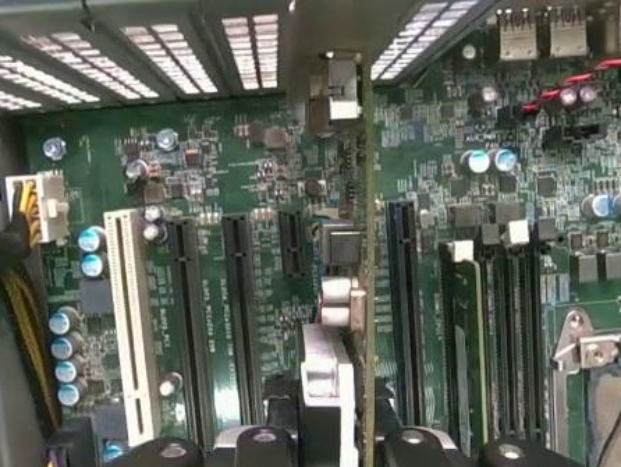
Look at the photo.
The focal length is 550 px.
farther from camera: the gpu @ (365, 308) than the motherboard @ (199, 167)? No.
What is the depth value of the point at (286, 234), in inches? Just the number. 8
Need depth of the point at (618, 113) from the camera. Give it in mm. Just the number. 211
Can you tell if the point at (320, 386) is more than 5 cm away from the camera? Yes.
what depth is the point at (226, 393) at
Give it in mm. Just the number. 211
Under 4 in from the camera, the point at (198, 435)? No.
